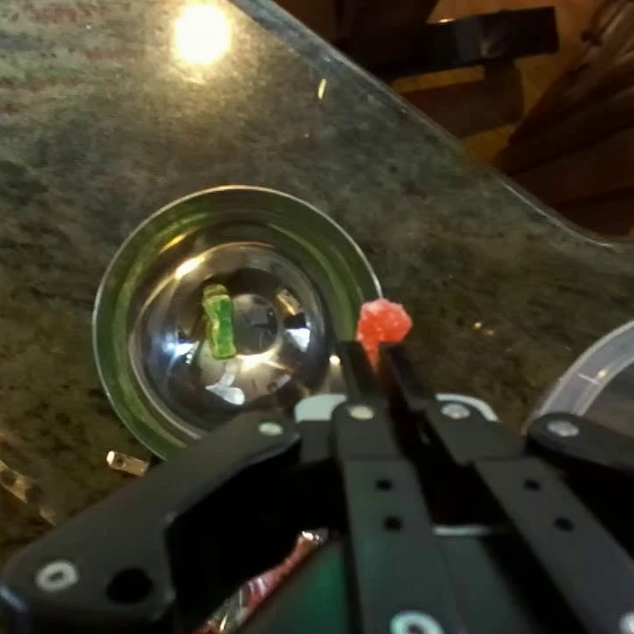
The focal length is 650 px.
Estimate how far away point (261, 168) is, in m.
0.319
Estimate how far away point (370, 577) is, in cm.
7.6
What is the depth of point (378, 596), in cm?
7.3
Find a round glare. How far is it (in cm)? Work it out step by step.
Pixel: (202, 34)
Endpoints: (174, 33), (231, 33)
Apparent span = 231 - 174 = 57 px
Real span ≈ 2.8 cm
Depth = focal length × real span / apparent span = 650 × 2.8 / 57 = 31.9 cm
